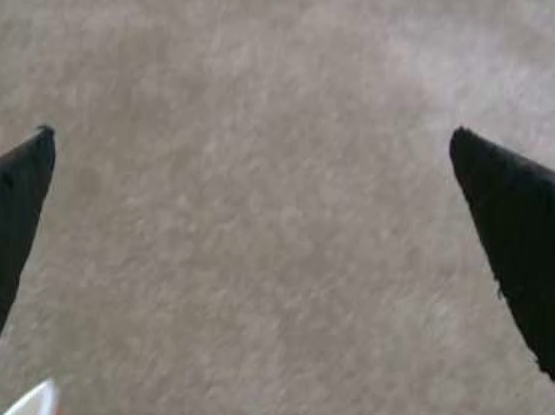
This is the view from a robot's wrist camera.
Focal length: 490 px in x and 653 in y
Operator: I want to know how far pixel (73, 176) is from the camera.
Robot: Around 15.1 inches
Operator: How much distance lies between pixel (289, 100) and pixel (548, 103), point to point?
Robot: Around 10.8 inches
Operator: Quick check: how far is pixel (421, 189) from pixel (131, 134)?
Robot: Around 10.2 inches
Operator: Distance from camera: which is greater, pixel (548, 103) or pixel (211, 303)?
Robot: Pixel (548, 103)
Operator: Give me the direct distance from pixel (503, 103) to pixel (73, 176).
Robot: Around 16.9 inches
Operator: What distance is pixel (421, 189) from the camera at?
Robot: Around 17.5 inches
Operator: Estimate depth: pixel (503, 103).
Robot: Around 20.8 inches
